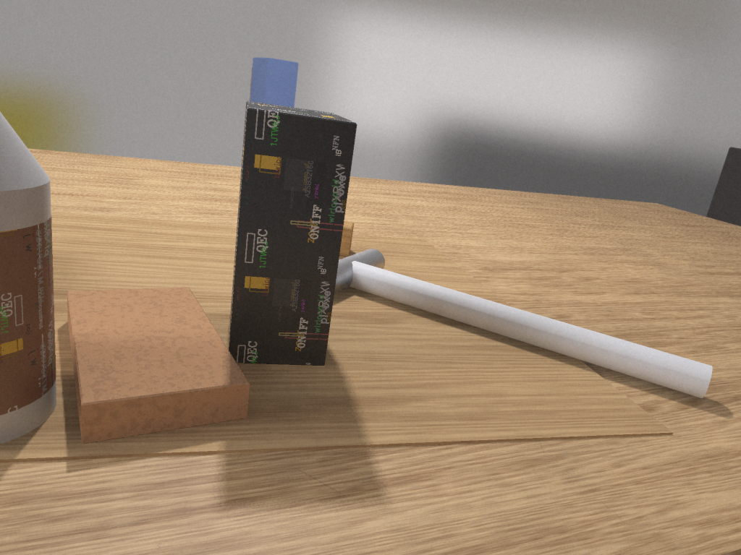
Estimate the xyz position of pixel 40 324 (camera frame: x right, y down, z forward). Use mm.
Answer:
(-153, 22, 262)

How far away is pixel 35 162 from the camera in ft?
0.823

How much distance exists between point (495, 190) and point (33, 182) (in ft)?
4.038

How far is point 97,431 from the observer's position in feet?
0.877

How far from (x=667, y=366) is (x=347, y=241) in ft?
1.112

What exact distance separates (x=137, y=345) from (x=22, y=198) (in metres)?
0.111

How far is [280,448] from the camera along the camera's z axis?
0.286 meters

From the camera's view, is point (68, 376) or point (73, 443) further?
point (68, 376)

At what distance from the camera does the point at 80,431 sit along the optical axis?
0.274 metres

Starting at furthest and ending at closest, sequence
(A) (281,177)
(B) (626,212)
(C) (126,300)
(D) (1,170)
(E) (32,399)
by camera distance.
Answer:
1. (B) (626,212)
2. (C) (126,300)
3. (A) (281,177)
4. (E) (32,399)
5. (D) (1,170)

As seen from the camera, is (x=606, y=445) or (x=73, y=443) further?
(x=606, y=445)

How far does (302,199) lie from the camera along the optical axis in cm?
33.6

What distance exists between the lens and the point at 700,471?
0.325 meters

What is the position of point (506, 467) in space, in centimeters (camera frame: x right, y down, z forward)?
(7.3, 10.2, 30.1)

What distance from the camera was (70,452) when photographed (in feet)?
0.853

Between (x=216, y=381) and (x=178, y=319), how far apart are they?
0.269 feet

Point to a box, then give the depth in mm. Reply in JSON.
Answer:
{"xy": [149, 363], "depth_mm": 303}

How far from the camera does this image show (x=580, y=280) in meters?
0.692
